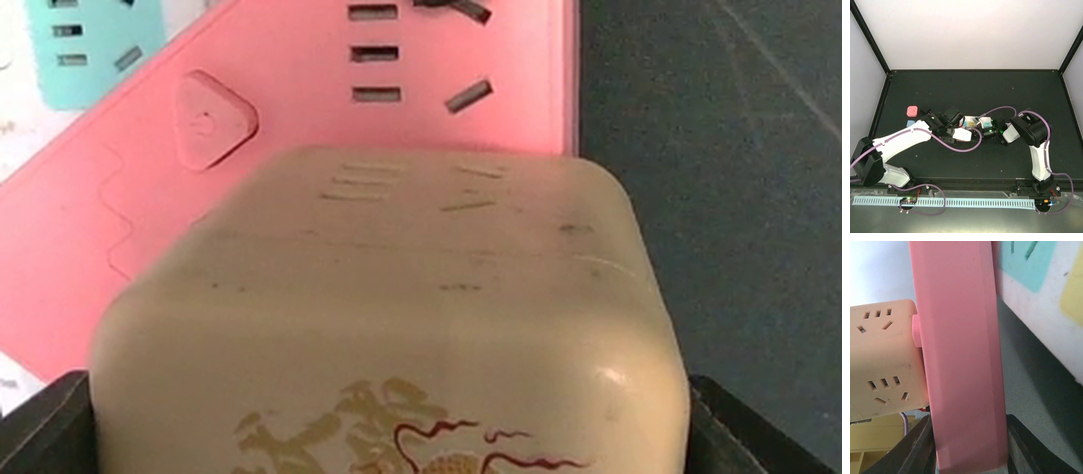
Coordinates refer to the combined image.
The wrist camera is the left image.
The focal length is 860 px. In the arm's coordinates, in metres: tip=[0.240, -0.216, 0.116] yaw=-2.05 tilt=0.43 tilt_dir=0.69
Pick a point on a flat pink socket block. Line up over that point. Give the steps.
Flat pink socket block: pixel (316, 120)
Where the gripper would land: (385, 418)
Error right in the image: about -0.029 m
Error up in the image: about 0.022 m
Image right, in the arm's axes = (cos(yaw), sin(yaw)) = (cos(-2.05), sin(-2.05)) = (-0.461, -0.887)
Image up, in the arm's axes = (-sin(yaw), cos(yaw)) = (0.887, -0.461)
Move = error right * image right + error up * image up = -0.029 * (-0.461, -0.887) + 0.022 * (0.887, -0.461) = (0.033, 0.016) m
Target = tip + move = (0.240, -0.216) + (0.033, 0.016) = (0.273, -0.200) m
Length of the move = sqrt(0.033^2 + 0.016^2) = 0.037 m
Lined up already (within 0.02 m)? 0.037 >= 0.02, so no
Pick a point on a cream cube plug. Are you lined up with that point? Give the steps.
Cream cube plug: pixel (390, 422)
Where the gripper would land: (385, 418)
Error right in the image: about 0.008 m
Error up in the image: about 0.013 m
Image right, in the arm's axes = (cos(yaw), sin(yaw)) = (cos(-2.05), sin(-2.05)) = (-0.461, -0.887)
Image up, in the arm's axes = (-sin(yaw), cos(yaw)) = (0.887, -0.461)
Move = error right * image right + error up * image up = 0.008 * (-0.461, -0.887) + 0.013 * (0.887, -0.461) = (0.008, -0.013) m
Target = tip + move = (0.240, -0.216) + (0.008, -0.013) = (0.248, -0.229) m
Length of the move = sqrt(0.008^2 + (-0.013)^2) = 0.015 m
Lined up (within 0.02 m)? 0.015 < 0.02, so yes
